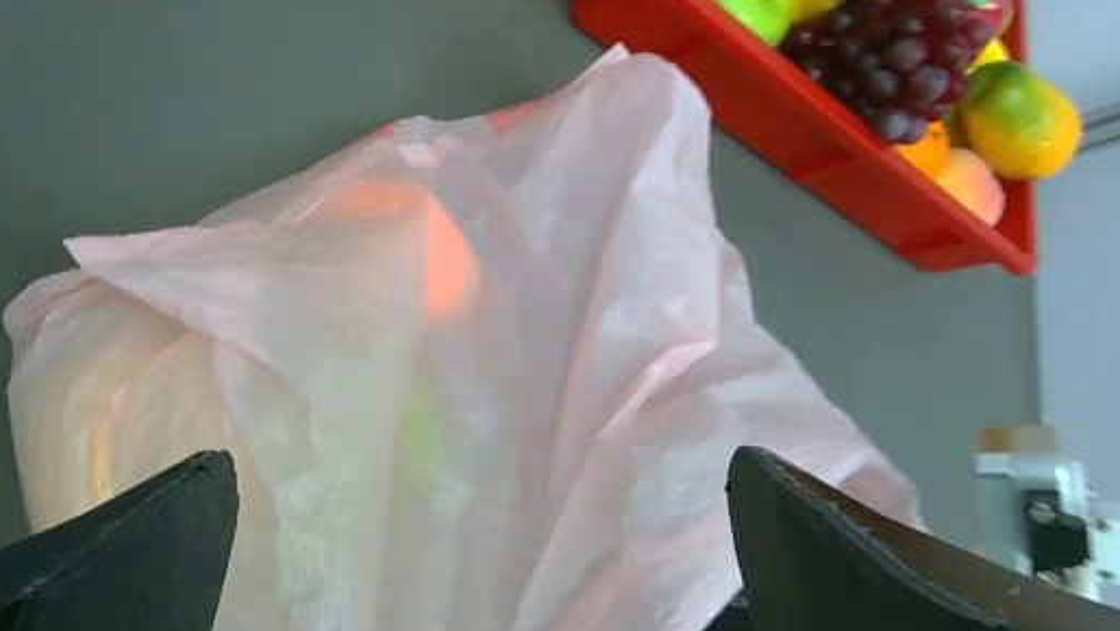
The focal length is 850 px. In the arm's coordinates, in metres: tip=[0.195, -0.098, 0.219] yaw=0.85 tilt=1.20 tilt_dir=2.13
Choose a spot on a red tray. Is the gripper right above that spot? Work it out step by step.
Red tray: at (633, 1)
Going straight down, the gripper lands at: (149, 517)
Error right in the image ≈ 0.215 m
Error up in the image ≈ 0.281 m
Image right, in the arm's axes = (cos(yaw), sin(yaw)) = (cos(0.85), sin(0.85)) = (0.660, 0.751)
Image up, in the arm's axes = (-sin(yaw), cos(yaw)) = (-0.751, 0.660)
Move = error right · image right + error up · image up = 0.215 · (0.660, 0.751) + 0.281 · (-0.751, 0.660) = (-0.069, 0.347) m
Target = tip + move = (0.195, -0.098) + (-0.069, 0.347) = (0.126, 0.249) m
Distance to move = √((-0.069)² + 0.347²) = 0.354 m
Lined up (within 0.02 m)? 0.354 ≥ 0.02, so no
